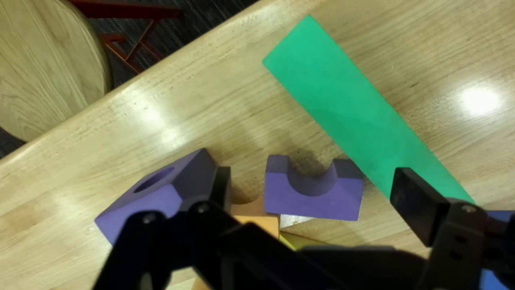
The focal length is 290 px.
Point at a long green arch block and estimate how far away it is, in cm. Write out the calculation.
Pixel: (353, 104)
Edge pixels: (343, 151), (392, 107)
Apparent span = sqrt((392 - 343)^2 + (151 - 107)^2) = 66 px
Actual span: about 3.6 cm
Distance from the camera = focal length * actual span / apparent span = 290 * 3.6 / 66 = 15.8 cm
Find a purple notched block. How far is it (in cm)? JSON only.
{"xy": [321, 201], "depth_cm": 23.3}
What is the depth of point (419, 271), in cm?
8.5
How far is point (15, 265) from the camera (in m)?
0.360
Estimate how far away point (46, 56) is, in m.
0.590
